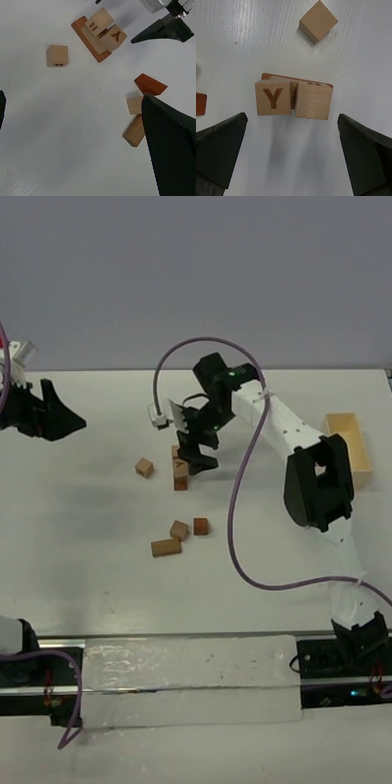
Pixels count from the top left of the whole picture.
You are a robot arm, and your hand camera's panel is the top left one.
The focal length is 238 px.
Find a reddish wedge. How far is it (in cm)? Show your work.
Pixel: (150, 84)
Edges: (135, 79), (162, 93)
Span in pixels = √((162 - 135)² + (93 - 79)²) = 30 px
True span ≈ 5.8 cm
Depth = focal length · true span / span in pixels = 238 · 5.8 / 30 = 46.0 cm
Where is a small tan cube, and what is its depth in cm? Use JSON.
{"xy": [134, 105], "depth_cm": 43.6}
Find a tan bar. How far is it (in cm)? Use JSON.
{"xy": [133, 130], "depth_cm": 43.1}
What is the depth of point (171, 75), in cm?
51.7
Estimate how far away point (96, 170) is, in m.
0.400
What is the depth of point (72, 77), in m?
0.425
